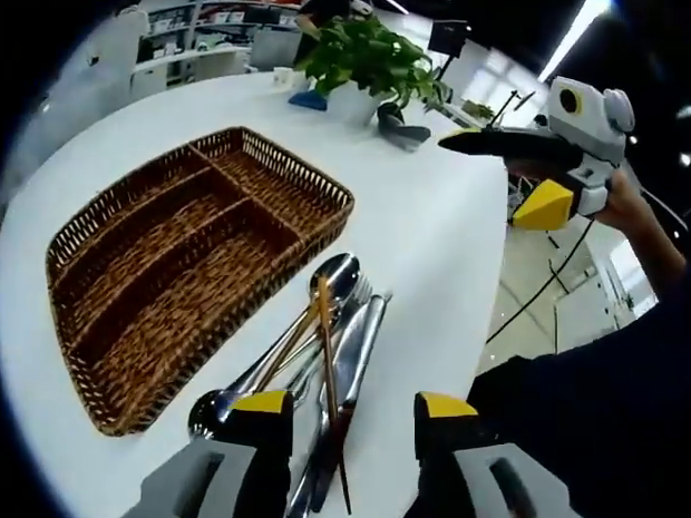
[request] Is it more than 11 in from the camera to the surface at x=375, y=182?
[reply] yes
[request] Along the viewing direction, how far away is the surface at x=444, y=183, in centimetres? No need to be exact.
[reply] 53 cm
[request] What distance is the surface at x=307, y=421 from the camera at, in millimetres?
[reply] 164 mm
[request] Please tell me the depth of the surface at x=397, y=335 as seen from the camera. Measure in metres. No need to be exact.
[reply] 0.24 m
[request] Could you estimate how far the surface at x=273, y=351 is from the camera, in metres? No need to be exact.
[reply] 0.19 m
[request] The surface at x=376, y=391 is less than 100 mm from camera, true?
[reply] no
